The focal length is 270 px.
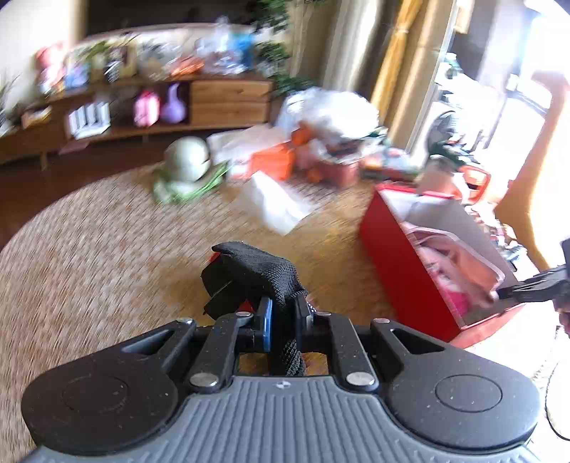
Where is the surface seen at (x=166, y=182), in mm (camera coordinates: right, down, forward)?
(-227, -109, 484)

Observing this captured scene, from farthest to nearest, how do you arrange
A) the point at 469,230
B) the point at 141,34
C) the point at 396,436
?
1. the point at 141,34
2. the point at 469,230
3. the point at 396,436

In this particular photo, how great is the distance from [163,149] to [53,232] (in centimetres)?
133.3

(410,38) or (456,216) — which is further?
(410,38)

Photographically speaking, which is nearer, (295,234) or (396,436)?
(396,436)

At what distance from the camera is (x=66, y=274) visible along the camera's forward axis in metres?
0.309

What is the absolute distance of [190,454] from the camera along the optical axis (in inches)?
1.39

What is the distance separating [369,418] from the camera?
0.045m

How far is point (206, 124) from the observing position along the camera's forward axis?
1539 millimetres

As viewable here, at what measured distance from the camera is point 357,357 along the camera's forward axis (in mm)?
68

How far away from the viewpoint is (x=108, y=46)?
1.089 meters

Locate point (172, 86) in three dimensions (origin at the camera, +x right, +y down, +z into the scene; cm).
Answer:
(-65.5, -90.8, 131.8)

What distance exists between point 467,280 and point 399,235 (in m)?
0.126

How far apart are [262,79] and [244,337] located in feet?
5.666

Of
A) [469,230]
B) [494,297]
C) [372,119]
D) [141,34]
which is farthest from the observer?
[141,34]

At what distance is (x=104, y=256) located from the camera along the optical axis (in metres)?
0.350

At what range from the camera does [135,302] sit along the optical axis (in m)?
0.310

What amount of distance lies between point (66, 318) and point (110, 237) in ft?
0.529

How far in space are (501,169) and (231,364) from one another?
10.083ft

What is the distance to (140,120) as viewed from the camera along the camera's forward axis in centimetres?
135.9

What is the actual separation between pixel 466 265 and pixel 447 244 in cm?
5.9

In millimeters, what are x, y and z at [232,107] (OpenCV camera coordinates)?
(-309, -817, 1513)

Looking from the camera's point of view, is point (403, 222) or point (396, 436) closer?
point (396, 436)
